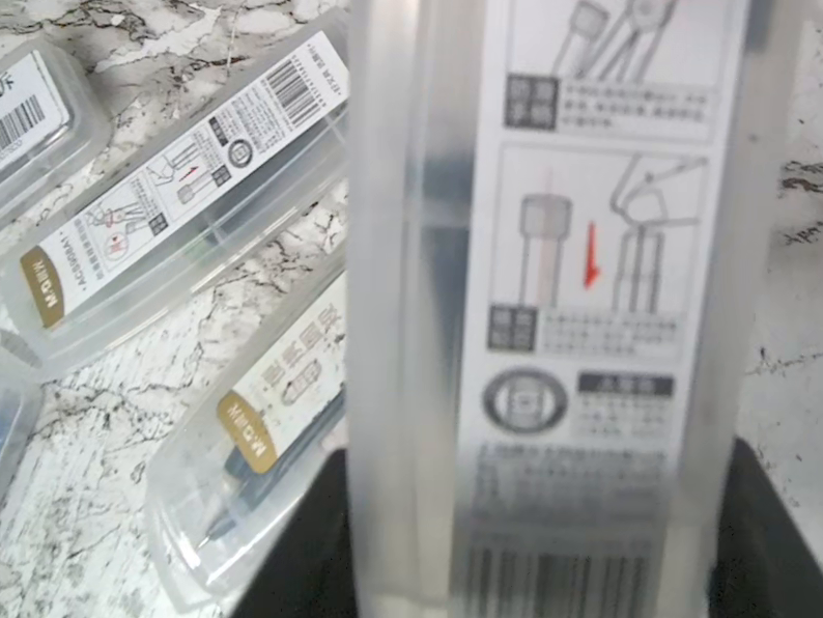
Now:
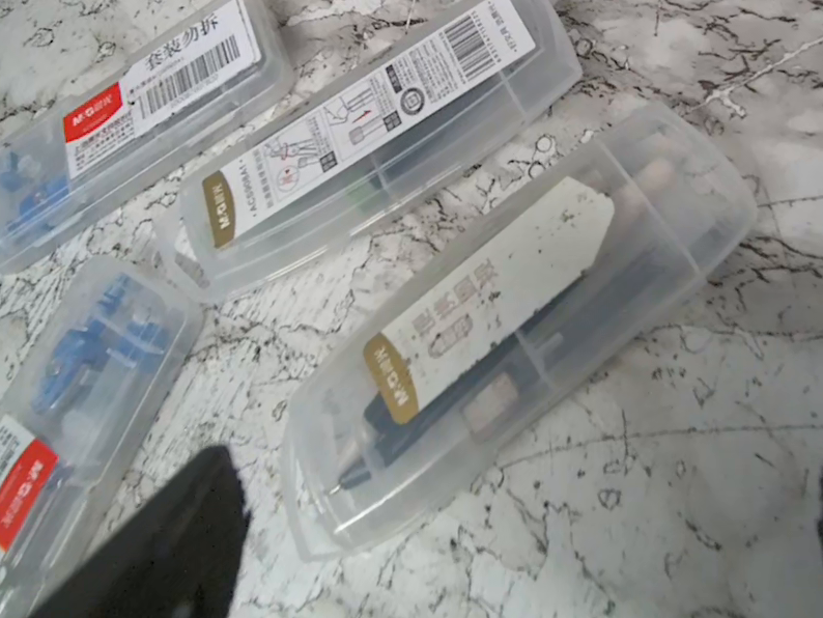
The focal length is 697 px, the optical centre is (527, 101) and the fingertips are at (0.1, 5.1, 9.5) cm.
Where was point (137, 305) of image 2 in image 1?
out of view
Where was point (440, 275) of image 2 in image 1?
[285, 325]
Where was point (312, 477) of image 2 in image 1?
[179, 533]
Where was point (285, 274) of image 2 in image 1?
[127, 339]
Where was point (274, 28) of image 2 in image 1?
[80, 77]
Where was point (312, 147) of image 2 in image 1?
[139, 211]
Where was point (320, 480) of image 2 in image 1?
[188, 535]
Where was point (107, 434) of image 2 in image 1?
out of view
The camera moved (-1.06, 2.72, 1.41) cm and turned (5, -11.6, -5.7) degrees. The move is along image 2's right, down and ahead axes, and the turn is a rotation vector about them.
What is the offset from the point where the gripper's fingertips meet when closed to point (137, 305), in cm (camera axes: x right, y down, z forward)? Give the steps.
In image 1: out of view, so can't triangulate
Depth by eye ≈ 21.1 cm
Right of the camera ≈ -11.8 cm
Down from the camera ≈ 5.8 cm
From the fingertips = (right, down, depth) − fingertips = (-11.8, 5.8, 21.1) − (0.1, 5.1, 9.5) = (-11.9, 0.7, 11.6) cm
Is that point where the fingertips would close? no
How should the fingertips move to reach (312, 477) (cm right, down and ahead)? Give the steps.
In image 1: (179, 533)
Lens distortion: small
Corrected for the turn = (179, 533) rotated by (-5, 11.6, 5.7) degrees = (286, 551)
Parallax in y = 551 − 477 = 74 px
Pixels from centre = 551 − 101 = 450 px
Depth = (focal length × move down − pixels from centre × move ahead) / parallax = (697 × 2.72 − 450 × 1.41) / 74 = (1895.84 − 634.5) / 74 = 1261.34 / 74 = 17.0 cm
Right of the camera ≈ -5.2 cm
Down from the camera ≈ 8.6 cm
From the fingertips = (right, down, depth) − fingertips = (-5.2, 8.6, 17.0) − (0.1, 5.1, 9.5) = (-5.3, 3.5, 7.5) cm
Is that point where the fingertips would close? no
